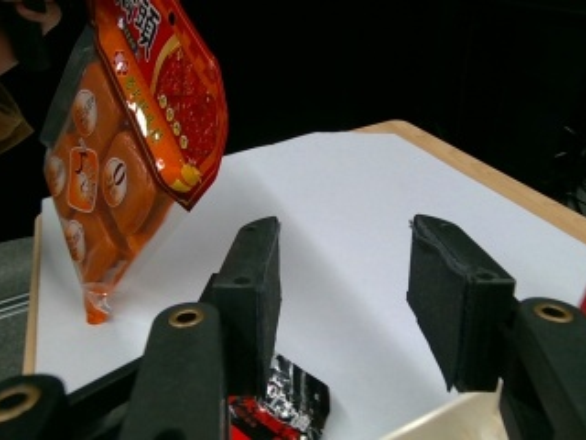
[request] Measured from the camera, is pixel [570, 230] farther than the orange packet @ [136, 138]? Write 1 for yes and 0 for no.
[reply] 1
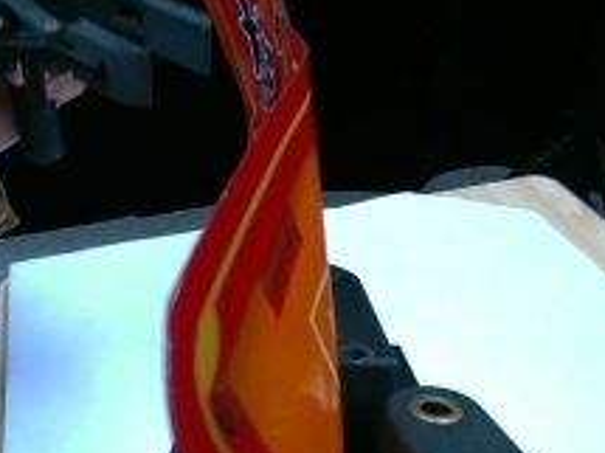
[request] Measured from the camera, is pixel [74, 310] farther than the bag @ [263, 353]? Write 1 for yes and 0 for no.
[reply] 1
